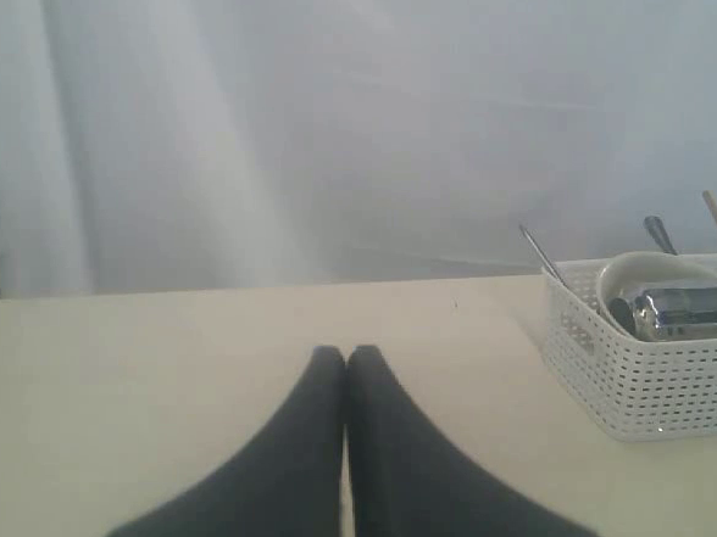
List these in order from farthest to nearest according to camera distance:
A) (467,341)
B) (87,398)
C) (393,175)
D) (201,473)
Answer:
(393,175) → (467,341) → (87,398) → (201,473)

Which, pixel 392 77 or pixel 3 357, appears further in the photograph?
pixel 392 77

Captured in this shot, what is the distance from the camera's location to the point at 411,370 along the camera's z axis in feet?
1.825

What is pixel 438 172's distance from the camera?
0.837 meters

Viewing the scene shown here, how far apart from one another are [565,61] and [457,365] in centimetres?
44.3

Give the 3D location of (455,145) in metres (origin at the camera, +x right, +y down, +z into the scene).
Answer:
(0.133, -0.169, 0.817)

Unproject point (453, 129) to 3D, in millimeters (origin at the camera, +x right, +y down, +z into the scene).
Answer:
(127, -187, 803)

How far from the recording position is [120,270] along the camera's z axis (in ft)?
2.628

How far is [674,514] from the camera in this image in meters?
0.403

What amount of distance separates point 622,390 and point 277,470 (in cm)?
42.1

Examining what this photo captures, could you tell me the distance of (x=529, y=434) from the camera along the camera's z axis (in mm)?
476

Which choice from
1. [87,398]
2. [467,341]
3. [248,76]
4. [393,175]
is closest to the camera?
[87,398]

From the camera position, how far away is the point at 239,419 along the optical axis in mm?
482

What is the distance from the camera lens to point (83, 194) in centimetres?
74.1

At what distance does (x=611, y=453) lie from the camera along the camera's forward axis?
0.456 meters

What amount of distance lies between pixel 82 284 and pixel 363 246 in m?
0.387

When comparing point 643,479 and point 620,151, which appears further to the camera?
point 620,151

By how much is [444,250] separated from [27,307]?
0.560 metres

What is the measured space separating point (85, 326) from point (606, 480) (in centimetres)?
49.8

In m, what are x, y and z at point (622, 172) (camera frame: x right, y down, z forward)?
(0.384, -0.141, 0.880)

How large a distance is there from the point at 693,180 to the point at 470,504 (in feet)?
3.225

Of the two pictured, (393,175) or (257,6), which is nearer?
(257,6)

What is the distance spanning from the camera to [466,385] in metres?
0.535
